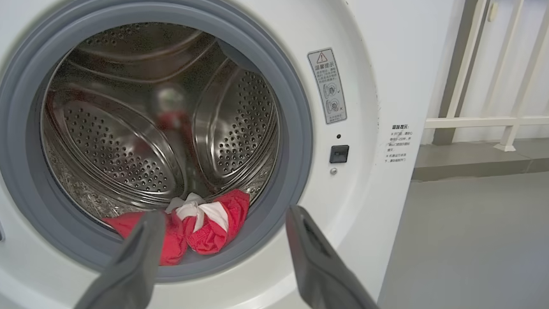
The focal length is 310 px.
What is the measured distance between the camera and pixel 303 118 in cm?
33.4

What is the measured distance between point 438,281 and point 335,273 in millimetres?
894

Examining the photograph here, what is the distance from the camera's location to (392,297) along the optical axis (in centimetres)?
75.5

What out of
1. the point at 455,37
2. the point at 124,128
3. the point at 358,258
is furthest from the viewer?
the point at 455,37

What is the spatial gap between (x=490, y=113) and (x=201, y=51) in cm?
133.5

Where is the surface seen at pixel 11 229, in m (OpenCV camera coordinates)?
(-0.271, 0.077, 0.285)

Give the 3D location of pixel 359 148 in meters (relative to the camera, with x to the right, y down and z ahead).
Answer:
(0.094, -0.006, 0.368)

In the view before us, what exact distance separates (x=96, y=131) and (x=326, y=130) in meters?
0.426

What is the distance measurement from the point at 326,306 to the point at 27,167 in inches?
12.46

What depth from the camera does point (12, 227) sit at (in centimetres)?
28.5

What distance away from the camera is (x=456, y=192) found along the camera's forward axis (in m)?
1.263

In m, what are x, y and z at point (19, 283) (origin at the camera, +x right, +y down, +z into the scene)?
(-0.284, 0.145, 0.307)

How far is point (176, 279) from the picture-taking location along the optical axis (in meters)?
0.374

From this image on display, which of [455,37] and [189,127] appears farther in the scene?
[455,37]

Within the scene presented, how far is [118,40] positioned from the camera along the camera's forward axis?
478 millimetres

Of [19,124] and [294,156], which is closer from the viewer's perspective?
[19,124]

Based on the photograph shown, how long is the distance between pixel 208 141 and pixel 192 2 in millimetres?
381

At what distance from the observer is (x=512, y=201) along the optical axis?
1219mm

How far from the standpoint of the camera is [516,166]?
1421 millimetres

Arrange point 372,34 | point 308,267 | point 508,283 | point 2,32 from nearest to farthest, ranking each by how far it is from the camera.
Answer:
point 308,267
point 2,32
point 372,34
point 508,283

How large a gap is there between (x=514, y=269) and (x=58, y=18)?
111.1 cm

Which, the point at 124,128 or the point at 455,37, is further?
the point at 455,37

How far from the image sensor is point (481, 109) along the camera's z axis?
1.405 meters
